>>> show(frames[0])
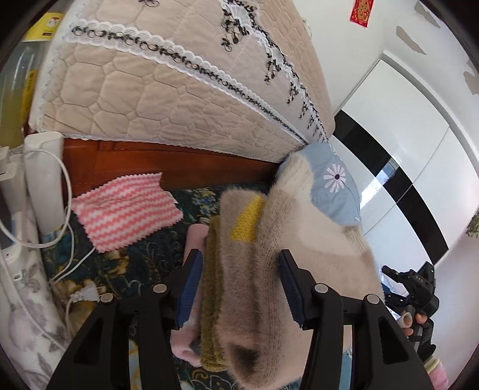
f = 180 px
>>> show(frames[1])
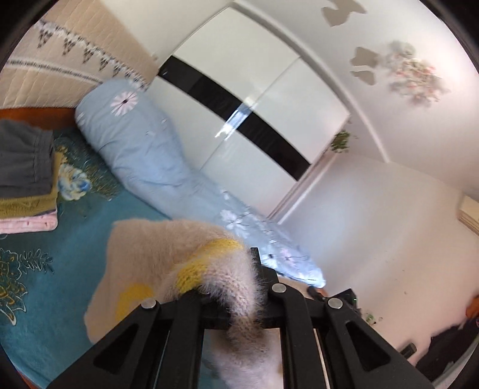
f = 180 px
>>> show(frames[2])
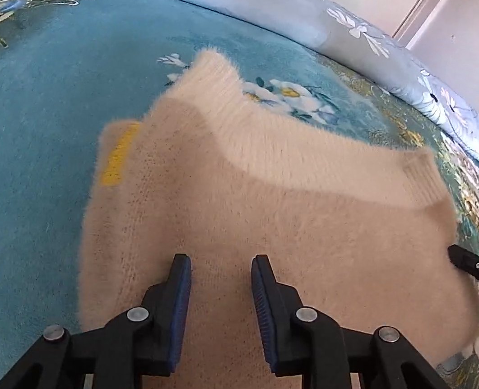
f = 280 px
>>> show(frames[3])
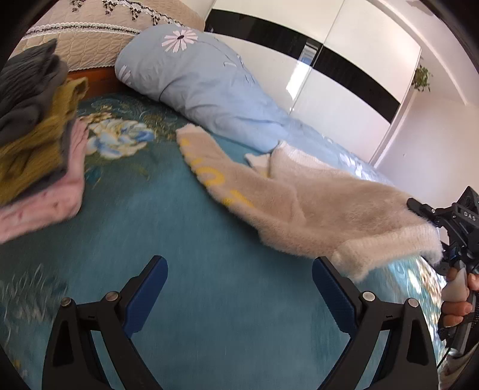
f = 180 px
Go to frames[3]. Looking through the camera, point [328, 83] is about one hundred twenty-three centimetres away.
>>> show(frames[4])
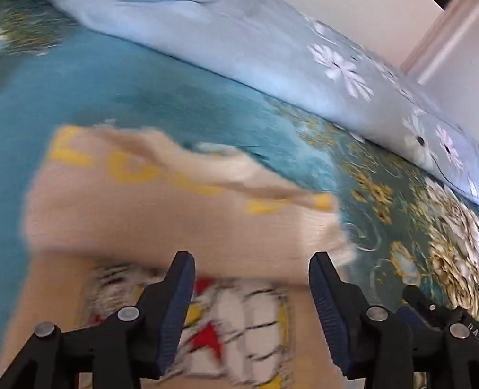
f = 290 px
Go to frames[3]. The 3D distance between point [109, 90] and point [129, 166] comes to sixty centimetres.
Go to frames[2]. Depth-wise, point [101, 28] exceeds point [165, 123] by thirteen centimetres.
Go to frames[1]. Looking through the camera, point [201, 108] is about one hundred sixty-seven centimetres away.
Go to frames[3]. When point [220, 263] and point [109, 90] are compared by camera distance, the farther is point [109, 90].
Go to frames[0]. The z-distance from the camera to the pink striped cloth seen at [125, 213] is twenty-eight centimetres.
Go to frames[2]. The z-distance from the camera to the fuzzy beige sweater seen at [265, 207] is seventeen centimetres.
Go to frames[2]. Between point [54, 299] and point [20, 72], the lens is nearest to point [54, 299].
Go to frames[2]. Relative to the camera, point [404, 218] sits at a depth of twenty-two centimetres.
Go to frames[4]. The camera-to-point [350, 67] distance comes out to seventy-four centimetres.
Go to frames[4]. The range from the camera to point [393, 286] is thirty-eight centimetres.
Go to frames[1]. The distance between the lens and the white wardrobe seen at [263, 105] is one hundred seventy-four centimetres.
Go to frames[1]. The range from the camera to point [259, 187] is two hundred thirteen centimetres.
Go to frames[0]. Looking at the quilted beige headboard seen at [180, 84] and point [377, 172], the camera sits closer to the quilted beige headboard seen at [180, 84].
